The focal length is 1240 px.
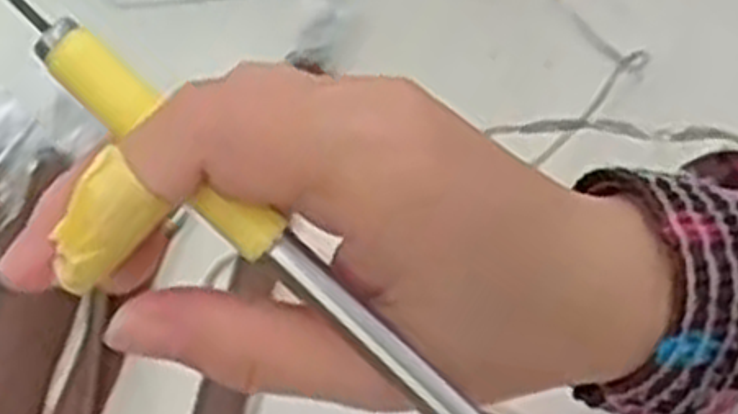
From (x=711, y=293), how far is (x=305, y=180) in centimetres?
10.2

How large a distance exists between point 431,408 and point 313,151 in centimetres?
5.7

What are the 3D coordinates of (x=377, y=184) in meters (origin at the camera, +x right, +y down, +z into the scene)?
(0.002, -0.004, 0.238)

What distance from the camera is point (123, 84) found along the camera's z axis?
0.799 feet

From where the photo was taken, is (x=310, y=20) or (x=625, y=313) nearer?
(x=625, y=313)

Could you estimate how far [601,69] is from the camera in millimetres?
518

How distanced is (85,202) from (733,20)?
37.0cm

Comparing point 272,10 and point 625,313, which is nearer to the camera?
point 625,313

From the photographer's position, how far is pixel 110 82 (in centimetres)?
24.3

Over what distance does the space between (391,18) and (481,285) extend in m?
0.315

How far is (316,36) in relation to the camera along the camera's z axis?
549 millimetres

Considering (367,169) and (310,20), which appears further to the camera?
(310,20)

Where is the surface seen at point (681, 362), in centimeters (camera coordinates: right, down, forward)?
(7.1, 3.5, 27.7)

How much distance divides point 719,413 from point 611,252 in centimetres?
5.1

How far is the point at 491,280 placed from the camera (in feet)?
0.829

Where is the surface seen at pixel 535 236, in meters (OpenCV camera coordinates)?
(0.035, 0.006, 0.257)

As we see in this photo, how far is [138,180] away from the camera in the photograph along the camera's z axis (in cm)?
23.0

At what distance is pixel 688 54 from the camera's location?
1.671 ft

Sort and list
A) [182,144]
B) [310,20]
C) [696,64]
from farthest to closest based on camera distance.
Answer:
[310,20] > [696,64] > [182,144]

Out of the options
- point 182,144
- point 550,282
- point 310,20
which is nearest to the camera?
point 182,144

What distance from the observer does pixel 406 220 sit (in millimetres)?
242

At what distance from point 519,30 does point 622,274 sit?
0.278 m

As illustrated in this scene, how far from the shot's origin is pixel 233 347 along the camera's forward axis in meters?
0.252
